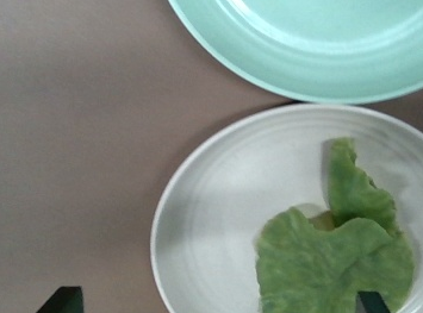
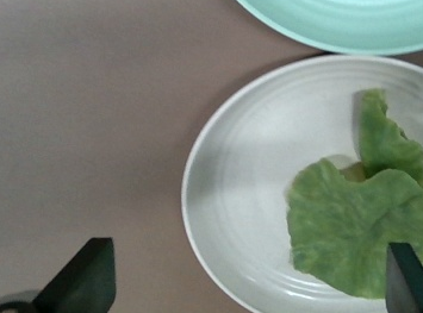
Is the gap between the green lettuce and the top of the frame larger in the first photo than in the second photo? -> yes
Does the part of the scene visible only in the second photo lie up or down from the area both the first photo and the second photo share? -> down
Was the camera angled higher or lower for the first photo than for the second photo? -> higher
